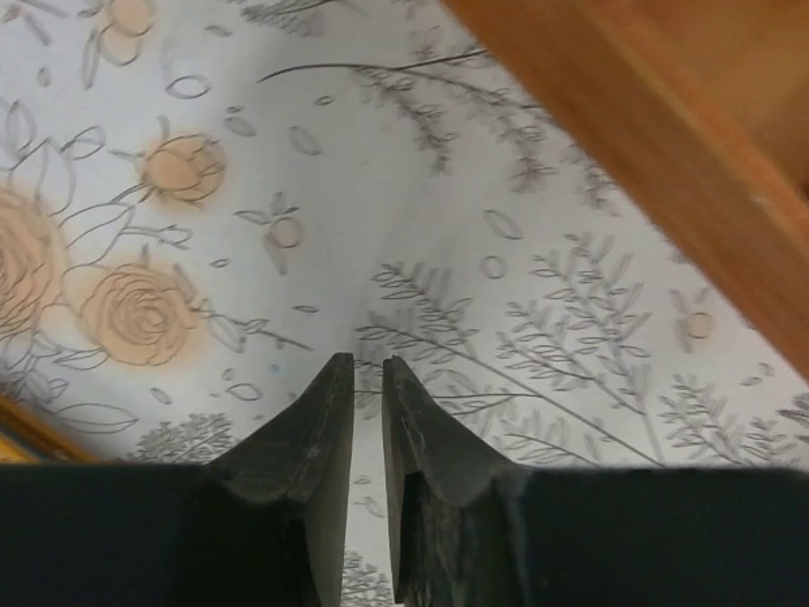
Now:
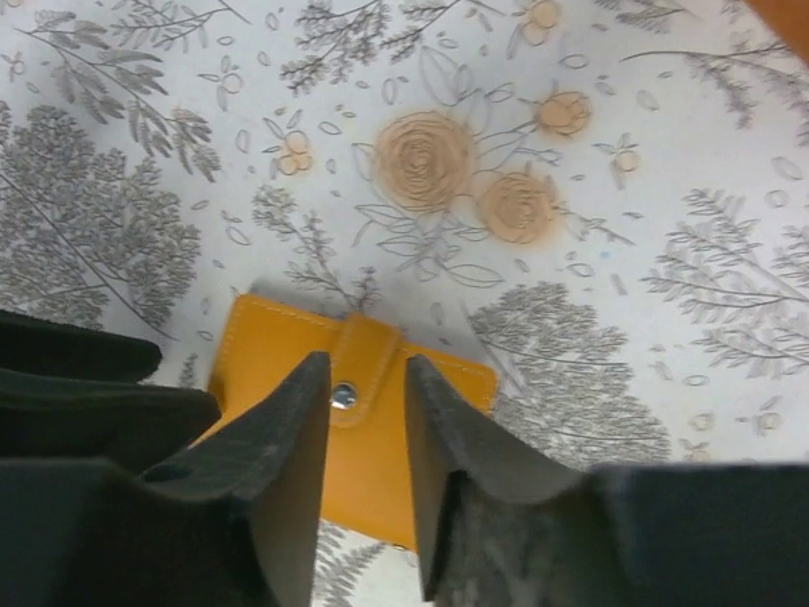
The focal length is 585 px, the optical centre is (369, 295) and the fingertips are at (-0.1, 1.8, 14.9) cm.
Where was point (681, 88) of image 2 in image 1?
[350, 119]
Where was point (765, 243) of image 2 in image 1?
[482, 328]
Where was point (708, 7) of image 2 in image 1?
out of view
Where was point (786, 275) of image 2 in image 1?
[512, 367]
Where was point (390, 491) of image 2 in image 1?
out of view
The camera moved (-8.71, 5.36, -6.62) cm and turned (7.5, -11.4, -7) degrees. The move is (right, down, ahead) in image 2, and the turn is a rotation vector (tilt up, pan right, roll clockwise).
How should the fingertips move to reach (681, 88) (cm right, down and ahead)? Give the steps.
Match in image 1: (350, 119)
Lens distortion: small
Corrected for the turn = (350, 119) rotated by (-7.5, 11.4, 7) degrees = (483, 204)
Shift in x = 483 - 681 = -198 px
Pixels from centre = 483 - 369 = 114 px
Depth = (focal length * move right - pixels from centre * move ahead) / shift = (585 * (-8.71) - 114 * (-6.62)) / (-198) = (-5095.35 - (-754.68)) / (-198) = -4340.67 / (-198) = 21.9 cm
Right of the camera = (x - centre x) * depth / focal length = (681 - 369) * 21.9 / 585 = 11.7 cm
Down from the camera = (y - centre y) * depth / focal length = (88 - 295) * 21.9 / 585 = -7.7 cm
Offset = (right, down, depth) - fingertips = (11.7, -7.7, 21.9) - (-0.1, 1.8, 14.9) = (11.8, -9.5, 7.0) cm
Would the fingertips close on that exact spot? no
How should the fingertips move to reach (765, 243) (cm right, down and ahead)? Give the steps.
Match in image 1: (482, 328)
Lens distortion: small
Corrected for the turn = (482, 328) rotated by (-7.5, 11.4, 7) degrees = (602, 433)
Shift in y = 433 - 243 = 190 px
Pixels from centre = 433 - 295 = 138 px
Depth = (focal length * move down - pixels from centre * move ahead) / shift = (585 * 5.36 - 138 * (-6.62)) / 190 = (3135.6 - (-913.56)) / 190 = 4049.16 / 190 = 21.3 cm
Right of the camera: about 14.6 cm
Down from the camera: about -1.9 cm
Offset = (right, down, depth) - fingertips = (14.6, -1.9, 21.3) - (-0.1, 1.8, 14.9) = (14.7, -3.7, 6.4) cm
Would the fingertips close on that exact spot? no
